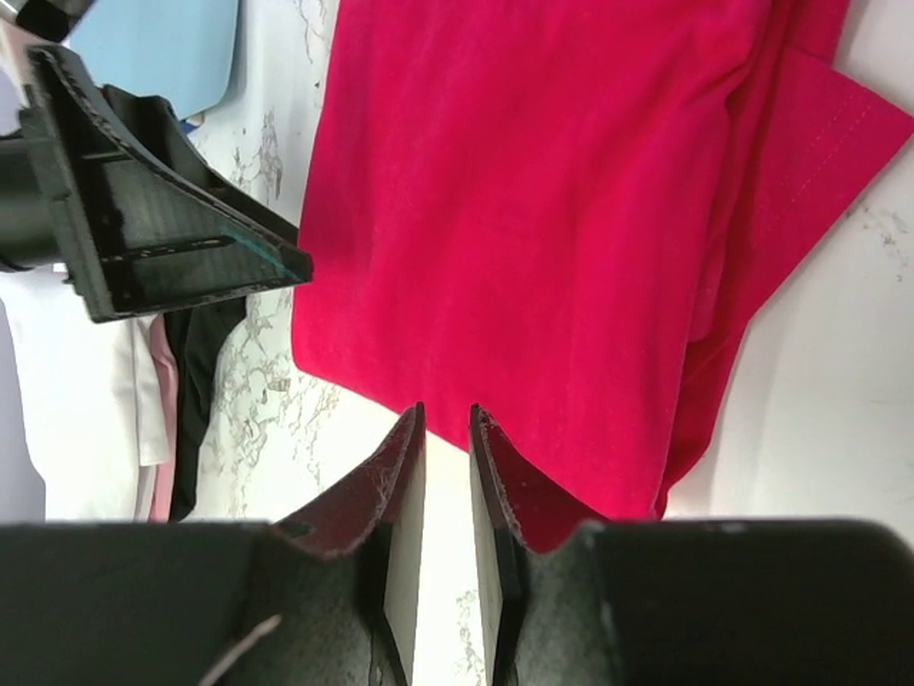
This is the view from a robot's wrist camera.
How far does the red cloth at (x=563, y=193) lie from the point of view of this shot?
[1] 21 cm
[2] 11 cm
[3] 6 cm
1
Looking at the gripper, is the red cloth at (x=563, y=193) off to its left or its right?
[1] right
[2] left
1
